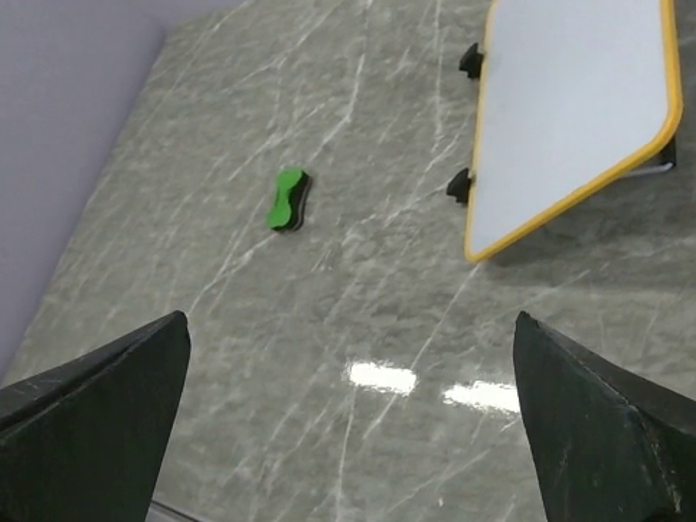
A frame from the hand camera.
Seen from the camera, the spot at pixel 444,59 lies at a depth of 60.7cm.
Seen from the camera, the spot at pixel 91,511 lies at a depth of 10.0cm.
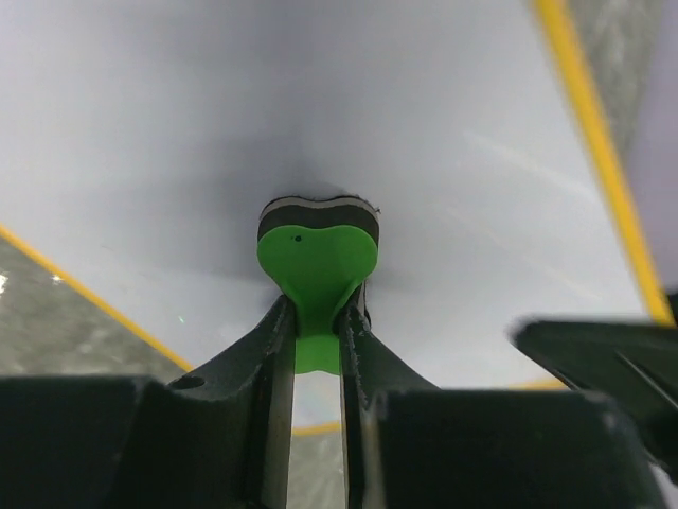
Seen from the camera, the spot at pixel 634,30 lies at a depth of 39.8cm.
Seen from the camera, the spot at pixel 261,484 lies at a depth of 7.3cm.
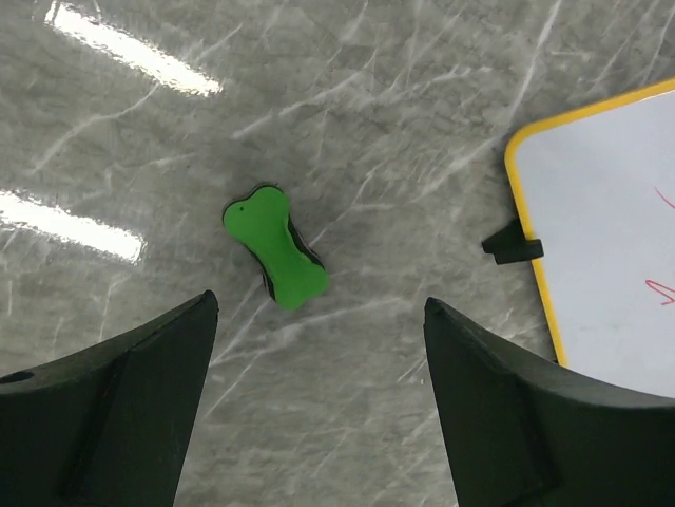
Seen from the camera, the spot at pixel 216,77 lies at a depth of 22.0cm.
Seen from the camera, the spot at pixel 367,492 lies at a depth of 34.8cm.
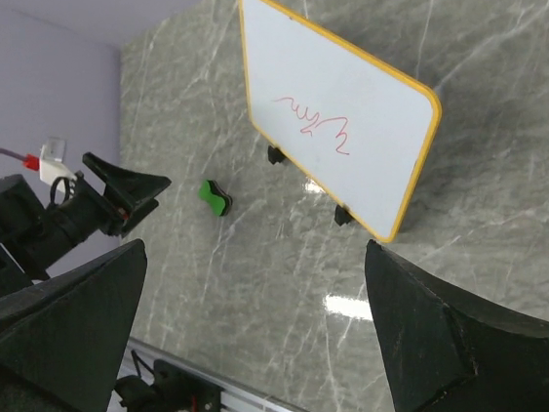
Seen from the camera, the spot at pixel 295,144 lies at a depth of 52.2cm.
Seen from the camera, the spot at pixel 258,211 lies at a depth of 63.0cm.
